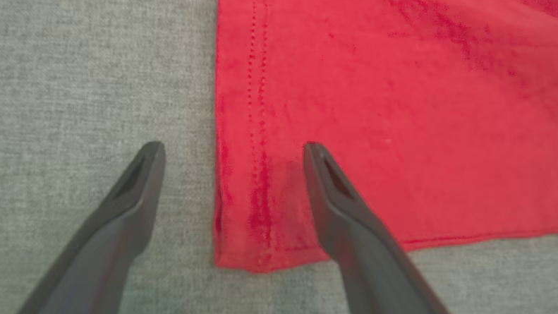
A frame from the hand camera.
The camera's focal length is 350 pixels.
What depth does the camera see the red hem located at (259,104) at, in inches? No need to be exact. 5 in
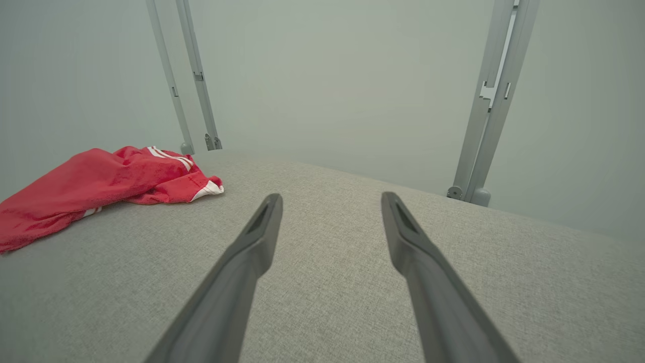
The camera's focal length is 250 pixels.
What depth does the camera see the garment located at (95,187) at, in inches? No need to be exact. 14 in
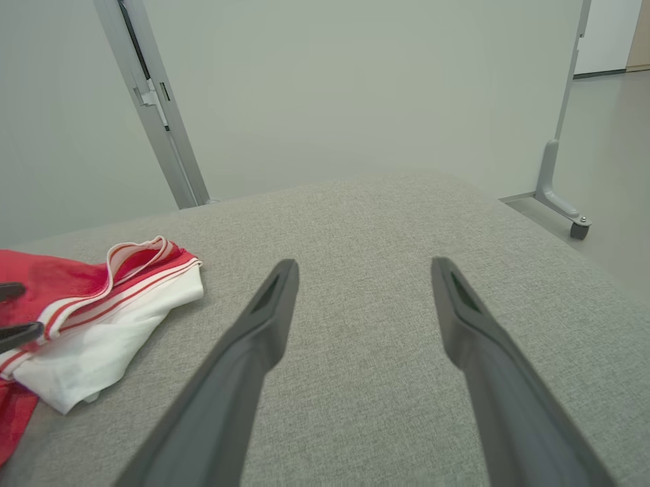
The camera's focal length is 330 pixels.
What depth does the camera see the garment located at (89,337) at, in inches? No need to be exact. 9 in
